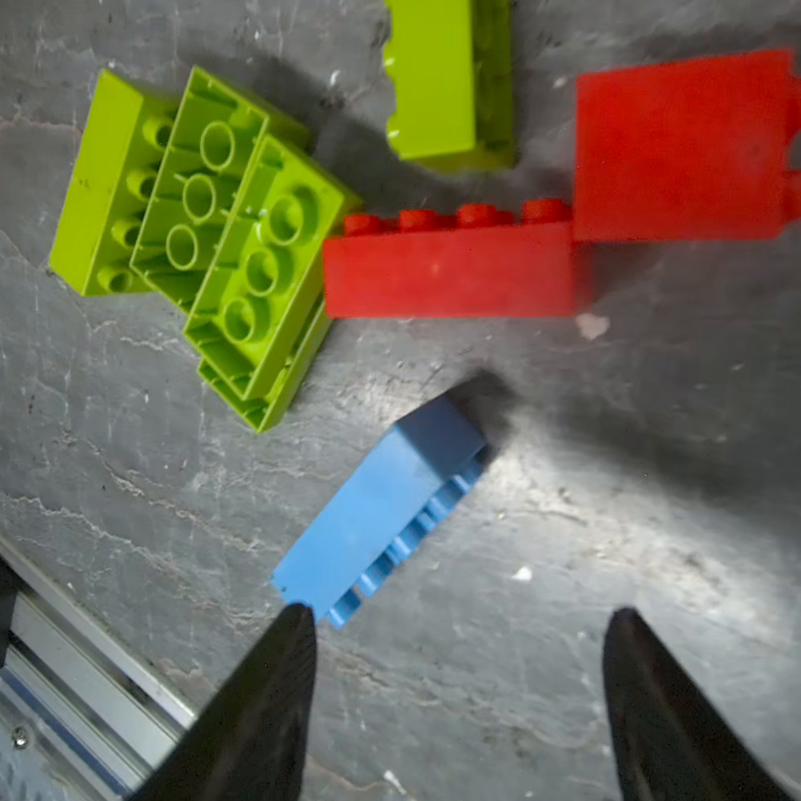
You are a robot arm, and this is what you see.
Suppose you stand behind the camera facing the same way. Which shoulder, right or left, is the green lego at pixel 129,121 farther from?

Right.

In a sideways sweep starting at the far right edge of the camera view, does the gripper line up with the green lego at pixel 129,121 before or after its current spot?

After.

